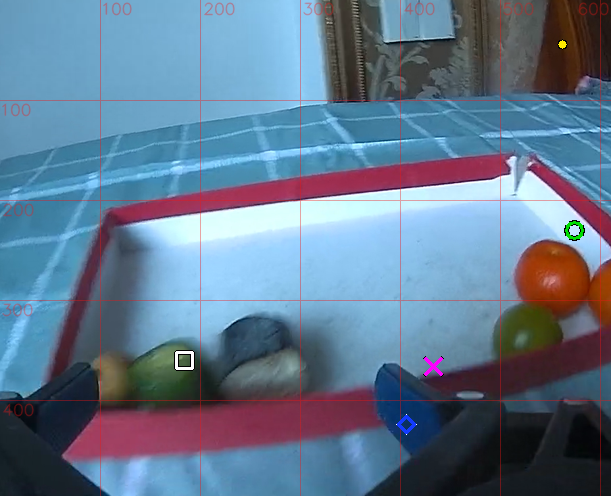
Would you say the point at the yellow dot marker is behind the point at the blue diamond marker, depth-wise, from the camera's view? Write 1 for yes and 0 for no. 1
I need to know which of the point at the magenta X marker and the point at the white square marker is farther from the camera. point at the magenta X marker
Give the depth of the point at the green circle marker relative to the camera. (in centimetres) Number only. 30.1
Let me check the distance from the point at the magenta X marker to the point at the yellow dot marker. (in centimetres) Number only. 109.5
